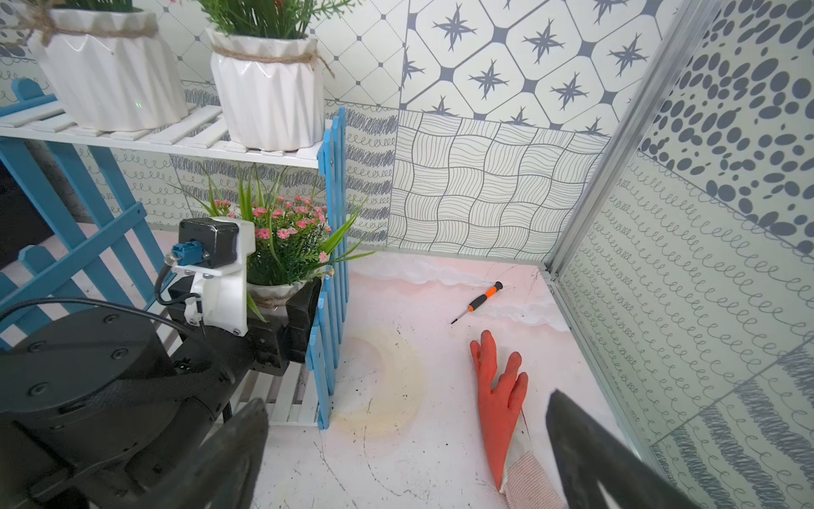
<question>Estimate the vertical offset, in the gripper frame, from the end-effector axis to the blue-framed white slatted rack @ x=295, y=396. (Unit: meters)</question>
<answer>The gripper should go 0.22 meters down.</answer>
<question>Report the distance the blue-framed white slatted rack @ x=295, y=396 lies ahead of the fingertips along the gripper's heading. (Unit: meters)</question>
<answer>Approx. 0.18 meters.</answer>
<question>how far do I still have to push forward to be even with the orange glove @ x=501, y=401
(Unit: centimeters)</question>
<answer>19 centimeters along the approach axis.</answer>
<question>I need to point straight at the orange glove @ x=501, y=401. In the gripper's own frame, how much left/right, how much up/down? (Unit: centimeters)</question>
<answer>The gripper should go 13 centimeters right and 24 centimeters down.</answer>
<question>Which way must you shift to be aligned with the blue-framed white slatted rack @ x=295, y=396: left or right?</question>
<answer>Left, judging by the image.</answer>
